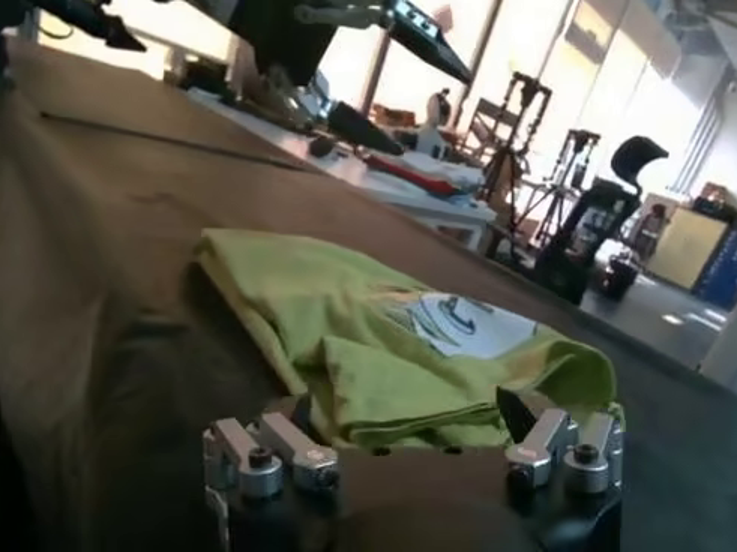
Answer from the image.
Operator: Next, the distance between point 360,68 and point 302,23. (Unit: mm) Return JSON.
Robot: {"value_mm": 4311}
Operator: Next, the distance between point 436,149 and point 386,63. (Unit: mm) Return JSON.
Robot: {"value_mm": 1593}
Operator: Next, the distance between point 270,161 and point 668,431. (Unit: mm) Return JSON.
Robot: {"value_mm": 781}
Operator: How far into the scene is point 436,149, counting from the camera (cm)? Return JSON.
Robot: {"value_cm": 325.9}
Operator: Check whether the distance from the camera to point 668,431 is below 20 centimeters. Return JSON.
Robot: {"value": false}
